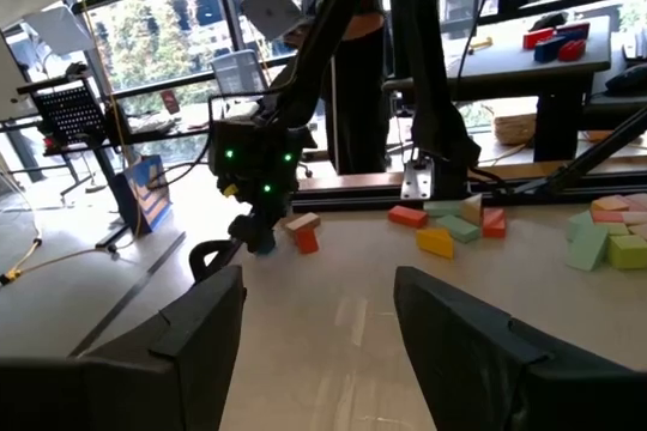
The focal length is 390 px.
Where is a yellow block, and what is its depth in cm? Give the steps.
Location: (433, 238)
Edges: (417, 243), (453, 243)
Size in the image = 453 - 417 = 36 px
Actual size ~ 5.2 cm
Depth = focal length * actual size / size in the image = 390 * 5.2 / 36 = 56.3 cm
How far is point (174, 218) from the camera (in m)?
3.210
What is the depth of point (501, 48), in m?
1.048
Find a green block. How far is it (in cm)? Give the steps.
Location: (465, 232)
Edges: (438, 219), (477, 238)
Size in the image = sqrt((477 - 438)**2 + (238 - 219)**2) = 43 px
Actual size ~ 6.4 cm
Depth = focal length * actual size / size in the image = 390 * 6.4 / 43 = 58.0 cm
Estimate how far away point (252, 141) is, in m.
0.523
